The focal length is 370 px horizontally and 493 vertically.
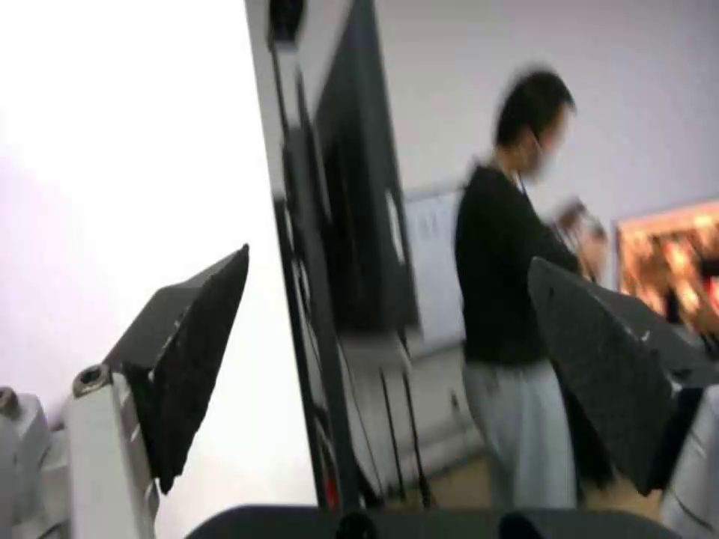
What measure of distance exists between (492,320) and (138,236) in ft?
3.591

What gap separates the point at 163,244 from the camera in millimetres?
594

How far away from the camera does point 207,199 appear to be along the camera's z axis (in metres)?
0.615

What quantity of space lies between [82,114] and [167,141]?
0.122 meters

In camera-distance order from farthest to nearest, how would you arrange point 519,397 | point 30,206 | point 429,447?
1. point 429,447
2. point 519,397
3. point 30,206

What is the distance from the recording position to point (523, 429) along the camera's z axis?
126.0cm

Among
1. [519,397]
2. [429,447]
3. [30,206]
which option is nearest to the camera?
[30,206]

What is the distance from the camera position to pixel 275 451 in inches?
24.69

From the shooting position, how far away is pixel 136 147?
585 millimetres

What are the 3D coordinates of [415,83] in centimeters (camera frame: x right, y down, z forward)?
(46.0, -111.0, 287.5)

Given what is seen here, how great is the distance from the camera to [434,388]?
9.433ft

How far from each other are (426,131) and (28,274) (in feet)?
9.073

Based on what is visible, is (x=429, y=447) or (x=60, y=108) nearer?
(x=60, y=108)

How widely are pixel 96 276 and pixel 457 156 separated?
9.131ft

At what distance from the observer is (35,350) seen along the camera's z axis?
54.2 cm

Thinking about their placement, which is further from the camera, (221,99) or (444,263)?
(444,263)

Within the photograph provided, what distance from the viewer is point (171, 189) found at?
60.1 cm

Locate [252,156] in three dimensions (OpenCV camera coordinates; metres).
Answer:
(-0.181, -0.149, 0.634)

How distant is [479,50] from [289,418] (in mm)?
2990

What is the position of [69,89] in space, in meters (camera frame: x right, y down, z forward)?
(-0.442, -0.211, 0.561)

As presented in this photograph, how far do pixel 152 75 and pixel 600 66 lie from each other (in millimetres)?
3757

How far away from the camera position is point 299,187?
0.754 meters
